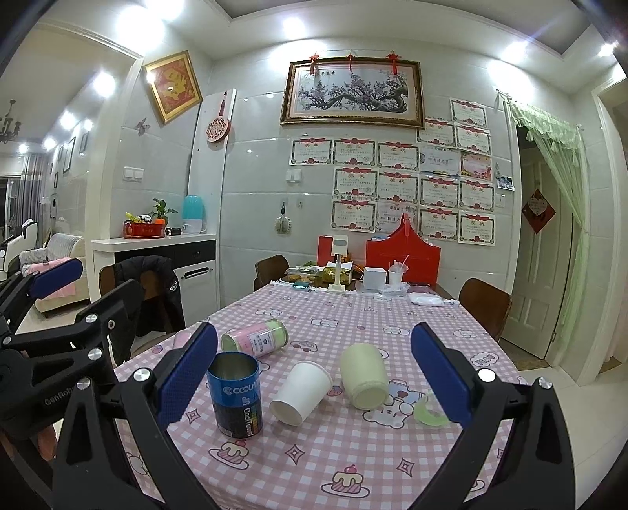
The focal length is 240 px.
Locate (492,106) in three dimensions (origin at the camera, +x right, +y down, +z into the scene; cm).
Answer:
(127.3, -106.1, 110.8)

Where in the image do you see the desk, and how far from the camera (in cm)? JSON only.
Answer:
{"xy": [353, 451], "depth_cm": 23.7}

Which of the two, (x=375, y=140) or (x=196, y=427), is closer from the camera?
(x=196, y=427)

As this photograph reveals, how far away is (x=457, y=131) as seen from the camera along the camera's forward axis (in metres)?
1.222

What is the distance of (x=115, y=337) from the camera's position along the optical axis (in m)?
0.752

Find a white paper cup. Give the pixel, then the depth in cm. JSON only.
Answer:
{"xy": [301, 393], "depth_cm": 29.4}

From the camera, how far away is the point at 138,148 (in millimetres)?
1156

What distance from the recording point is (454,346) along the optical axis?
524mm

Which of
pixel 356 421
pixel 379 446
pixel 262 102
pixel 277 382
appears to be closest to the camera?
pixel 379 446

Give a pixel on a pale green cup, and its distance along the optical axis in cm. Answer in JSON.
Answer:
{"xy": [363, 376], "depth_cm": 32.5}

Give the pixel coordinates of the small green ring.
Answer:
[428,416]

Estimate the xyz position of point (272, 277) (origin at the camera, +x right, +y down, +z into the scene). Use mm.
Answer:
(-199, 109, 1205)

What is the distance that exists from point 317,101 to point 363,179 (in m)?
0.650

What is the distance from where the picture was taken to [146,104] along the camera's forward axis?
1.097 m

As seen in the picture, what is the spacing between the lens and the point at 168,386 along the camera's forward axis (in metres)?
0.066

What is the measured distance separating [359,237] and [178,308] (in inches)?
43.82

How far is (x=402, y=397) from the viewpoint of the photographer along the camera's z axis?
350mm

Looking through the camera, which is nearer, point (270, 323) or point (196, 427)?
point (196, 427)

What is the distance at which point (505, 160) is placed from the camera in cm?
115.1

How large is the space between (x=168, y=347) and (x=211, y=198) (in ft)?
4.759

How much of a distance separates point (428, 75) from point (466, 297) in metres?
1.480
